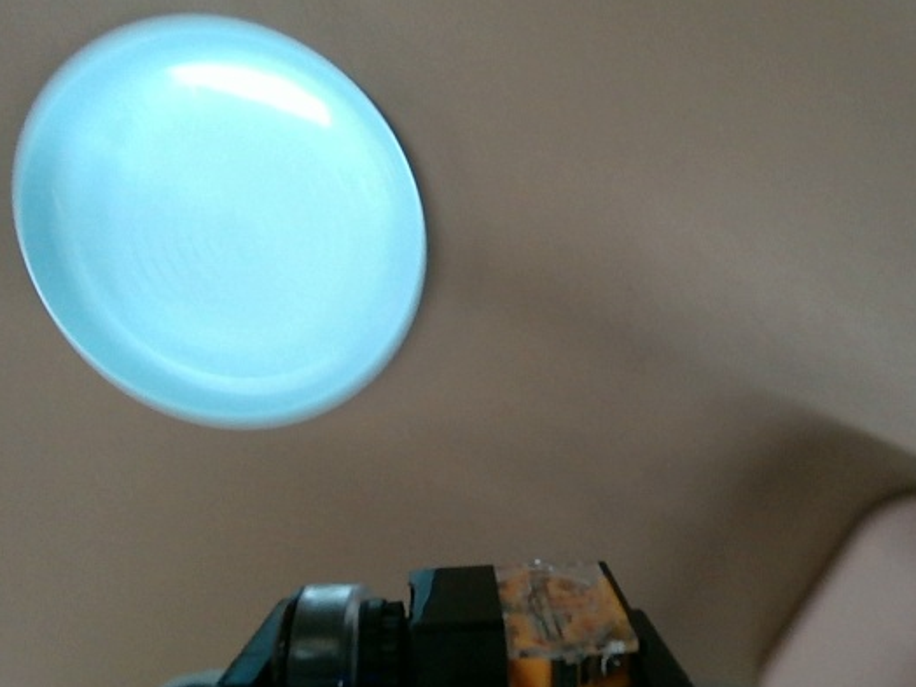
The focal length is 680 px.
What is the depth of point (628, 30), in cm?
32.5
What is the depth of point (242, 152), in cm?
31.3
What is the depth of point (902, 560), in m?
0.385
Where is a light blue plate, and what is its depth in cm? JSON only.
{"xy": [217, 212], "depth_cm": 32.2}
